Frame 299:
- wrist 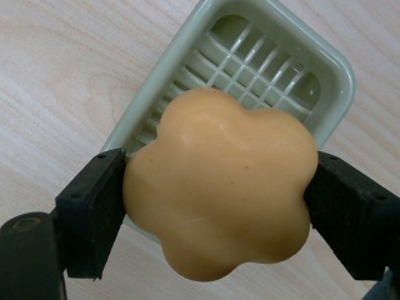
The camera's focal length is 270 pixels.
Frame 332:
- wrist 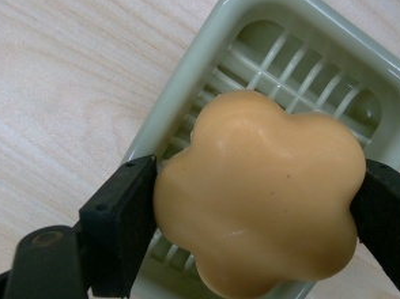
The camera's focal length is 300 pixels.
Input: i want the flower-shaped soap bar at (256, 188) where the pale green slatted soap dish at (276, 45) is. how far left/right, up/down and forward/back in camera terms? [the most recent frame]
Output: 1.2 cm right; 5.0 cm up; 4.4 cm forward.
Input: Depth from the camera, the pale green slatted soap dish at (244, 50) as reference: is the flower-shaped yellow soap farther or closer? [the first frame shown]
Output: Closer.
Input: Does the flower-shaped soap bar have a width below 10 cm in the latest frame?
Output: Yes.
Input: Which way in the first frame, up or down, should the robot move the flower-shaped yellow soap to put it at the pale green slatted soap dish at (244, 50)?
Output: Up.
